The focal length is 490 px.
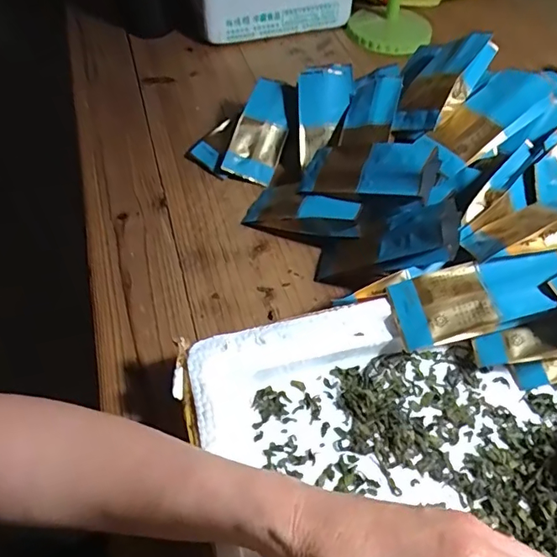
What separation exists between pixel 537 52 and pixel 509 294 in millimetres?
761

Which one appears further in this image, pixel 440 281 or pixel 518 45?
pixel 518 45

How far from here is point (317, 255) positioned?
0.478 meters

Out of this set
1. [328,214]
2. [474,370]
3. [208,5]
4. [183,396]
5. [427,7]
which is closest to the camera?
[183,396]

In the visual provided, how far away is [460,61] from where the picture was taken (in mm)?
477

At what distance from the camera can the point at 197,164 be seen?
0.566m

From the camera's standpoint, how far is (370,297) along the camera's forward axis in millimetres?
385

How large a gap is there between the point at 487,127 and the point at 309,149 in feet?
0.597

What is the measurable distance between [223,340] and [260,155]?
26.1cm

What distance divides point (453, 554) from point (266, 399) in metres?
0.181

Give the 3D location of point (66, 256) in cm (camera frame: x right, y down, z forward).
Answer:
(-18.9, -1.9, 44.4)

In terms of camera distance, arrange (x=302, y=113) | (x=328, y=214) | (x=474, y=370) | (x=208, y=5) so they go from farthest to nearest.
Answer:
(x=208, y=5), (x=302, y=113), (x=328, y=214), (x=474, y=370)

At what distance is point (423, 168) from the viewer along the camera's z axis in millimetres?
411

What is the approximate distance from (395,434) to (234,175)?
12.95 inches

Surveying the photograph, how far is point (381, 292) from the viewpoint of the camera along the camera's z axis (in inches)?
15.39

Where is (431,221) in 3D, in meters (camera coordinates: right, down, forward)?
(0.122, -0.046, 0.391)

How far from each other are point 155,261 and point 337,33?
20.02 inches

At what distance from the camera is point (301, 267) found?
0.472m

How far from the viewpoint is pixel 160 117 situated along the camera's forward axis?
2.400 ft

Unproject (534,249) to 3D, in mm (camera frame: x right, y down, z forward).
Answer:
(190, -21, 360)

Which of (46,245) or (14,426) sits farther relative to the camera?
(46,245)

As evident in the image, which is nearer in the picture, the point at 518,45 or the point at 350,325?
the point at 350,325

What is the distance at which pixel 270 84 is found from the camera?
1.901 feet
